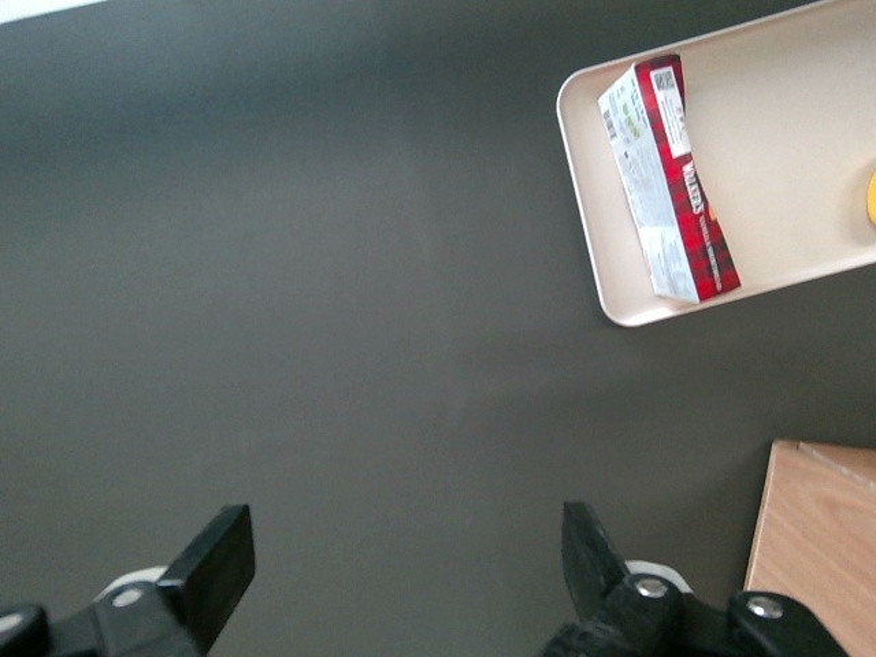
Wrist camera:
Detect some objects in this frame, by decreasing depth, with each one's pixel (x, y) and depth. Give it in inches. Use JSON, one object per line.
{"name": "beige tray", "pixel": [782, 110], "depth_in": 21.2}
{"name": "red plaid box", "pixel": [686, 251], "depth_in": 18.2}

